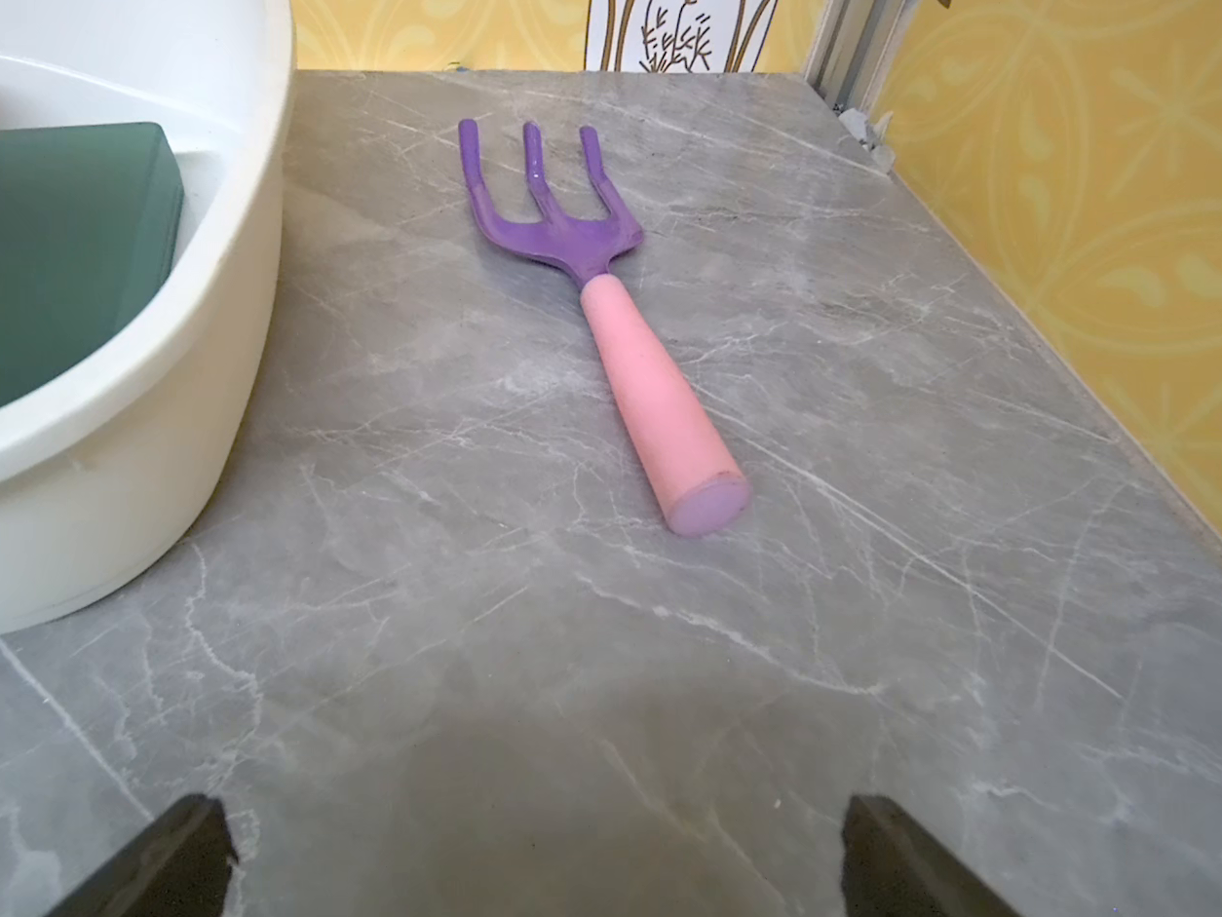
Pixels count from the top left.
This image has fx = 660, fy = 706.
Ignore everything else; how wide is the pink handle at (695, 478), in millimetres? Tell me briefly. The pink handle at (695, 478) measures 24 mm across.
